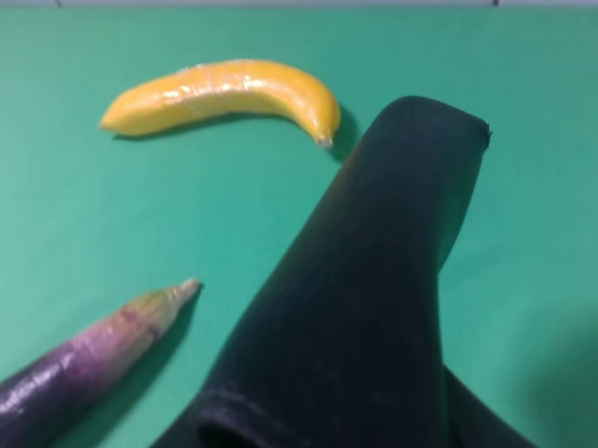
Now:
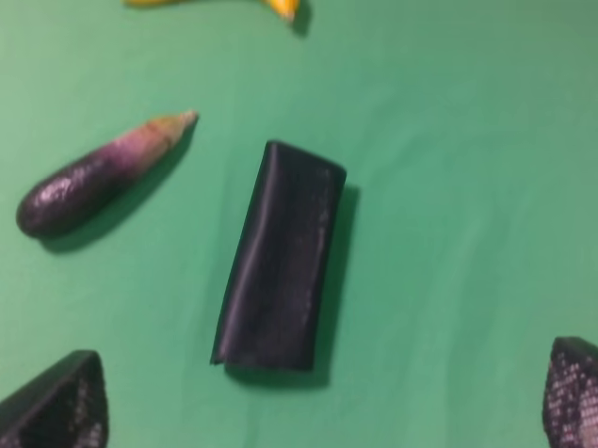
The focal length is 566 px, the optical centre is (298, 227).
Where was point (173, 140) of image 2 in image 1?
[162, 328]
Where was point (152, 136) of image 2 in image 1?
[127, 329]
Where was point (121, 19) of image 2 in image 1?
[110, 153]
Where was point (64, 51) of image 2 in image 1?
[36, 199]
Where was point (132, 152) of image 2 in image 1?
[96, 357]
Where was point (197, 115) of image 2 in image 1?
[200, 284]
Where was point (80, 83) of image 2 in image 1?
[50, 243]
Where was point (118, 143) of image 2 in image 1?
[75, 344]
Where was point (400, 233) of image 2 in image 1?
out of view
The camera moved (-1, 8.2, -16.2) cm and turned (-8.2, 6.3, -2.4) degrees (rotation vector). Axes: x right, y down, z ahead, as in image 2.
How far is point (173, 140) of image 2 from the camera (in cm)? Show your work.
Same point in image 1: (162, 328)
Lens distortion: small
Without the rotation = (162, 328) rotated by (8.2, -6.3, 2.4) degrees = (94, 241)
Parallax in y = 241 - 140 = 101 px
Pixels from centre = 241 - 227 = 14 px
Depth = (focal length × move down - pixels from centre × move ahead) / parallax = (566 × 8.2 - 14 × (-16.2)) / 101 = (4641.2 - (-226.8)) / 101 = 4868 / 101 = 48.2 cm
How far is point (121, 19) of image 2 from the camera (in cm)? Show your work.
Same point in image 1: (110, 153)
Lens distortion: small
Without the rotation = (110, 153) rotated by (8.2, -6.3, 2.4) degrees = (36, 53)
Parallax in x = 36 - 121 = -85 px
Pixels from centre = 36 - 298 = -262 px
Depth = (focal length × move right - pixels from centre × move ahead) / parallax = (566 × (-1) - (-262) × (-16.2)) / (-85) = (-566 - 4244.4) / (-85) = -4810.4 / (-85) = 56.6 cm
